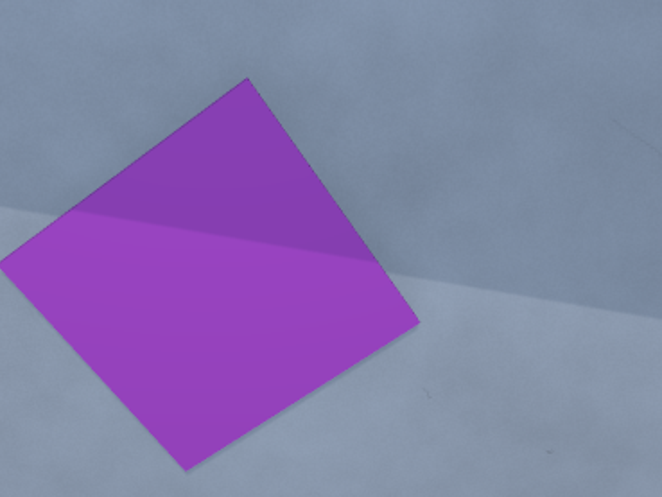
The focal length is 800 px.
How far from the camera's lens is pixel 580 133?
9.15 inches

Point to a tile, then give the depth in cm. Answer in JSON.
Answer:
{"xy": [212, 280], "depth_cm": 22.9}

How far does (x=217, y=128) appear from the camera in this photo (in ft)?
0.70

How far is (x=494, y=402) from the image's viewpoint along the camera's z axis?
25.9 centimetres

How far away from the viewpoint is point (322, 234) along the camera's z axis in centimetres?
22.8

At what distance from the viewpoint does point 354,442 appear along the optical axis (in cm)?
25.8

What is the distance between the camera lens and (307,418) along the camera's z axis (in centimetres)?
25.3

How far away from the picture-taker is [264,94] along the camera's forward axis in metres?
0.22
